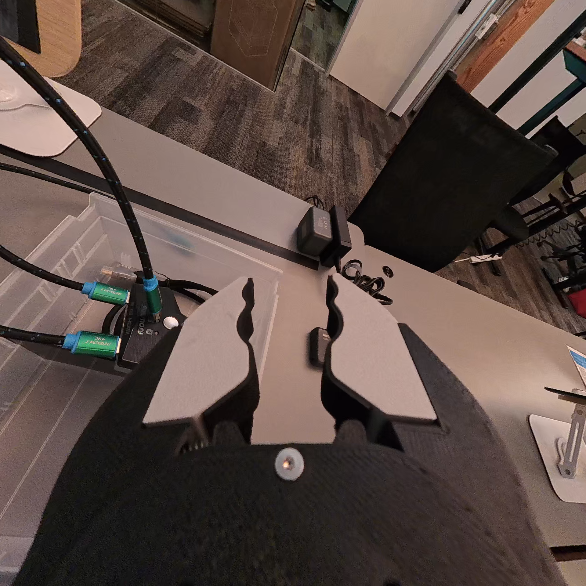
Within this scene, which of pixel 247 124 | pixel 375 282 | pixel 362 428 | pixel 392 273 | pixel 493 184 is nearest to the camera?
pixel 362 428

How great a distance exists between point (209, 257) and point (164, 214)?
15.6cm

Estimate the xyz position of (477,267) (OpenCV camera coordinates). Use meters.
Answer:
(1.823, -0.251, 2.425)

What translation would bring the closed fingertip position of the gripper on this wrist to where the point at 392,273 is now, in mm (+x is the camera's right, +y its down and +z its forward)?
(252, -42, 473)

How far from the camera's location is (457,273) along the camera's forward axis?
2.199m

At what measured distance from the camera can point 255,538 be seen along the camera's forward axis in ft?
0.134

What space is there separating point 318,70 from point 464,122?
3380 millimetres

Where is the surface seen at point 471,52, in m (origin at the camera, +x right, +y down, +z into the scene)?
(1.390, -1.878, 1.919)

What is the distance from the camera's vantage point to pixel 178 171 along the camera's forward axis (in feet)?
1.430

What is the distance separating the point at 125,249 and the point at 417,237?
0.783 meters

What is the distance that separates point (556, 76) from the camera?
127.62 inches

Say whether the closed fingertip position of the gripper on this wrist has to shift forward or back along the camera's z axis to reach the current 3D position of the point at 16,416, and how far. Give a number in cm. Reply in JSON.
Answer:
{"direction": "forward", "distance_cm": 7.9}

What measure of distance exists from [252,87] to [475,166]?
223.4cm

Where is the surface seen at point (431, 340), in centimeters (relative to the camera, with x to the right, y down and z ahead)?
(31.8, 11.0, 56.4)

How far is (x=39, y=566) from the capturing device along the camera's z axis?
0.135 feet

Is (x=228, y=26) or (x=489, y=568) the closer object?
(x=489, y=568)

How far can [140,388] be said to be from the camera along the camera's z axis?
7.0cm

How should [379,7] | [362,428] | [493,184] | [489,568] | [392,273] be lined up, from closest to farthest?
[489,568], [362,428], [392,273], [493,184], [379,7]

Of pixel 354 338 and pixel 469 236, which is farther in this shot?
pixel 469 236

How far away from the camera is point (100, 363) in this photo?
266mm

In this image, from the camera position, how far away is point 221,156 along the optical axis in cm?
156.6

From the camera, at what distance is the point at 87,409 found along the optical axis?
247mm

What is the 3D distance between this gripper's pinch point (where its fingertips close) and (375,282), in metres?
0.397

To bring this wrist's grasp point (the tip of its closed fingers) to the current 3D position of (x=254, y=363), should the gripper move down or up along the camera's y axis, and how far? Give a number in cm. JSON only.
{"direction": "down", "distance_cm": 3.0}

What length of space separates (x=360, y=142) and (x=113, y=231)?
2.918 m

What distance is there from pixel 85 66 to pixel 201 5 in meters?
1.342
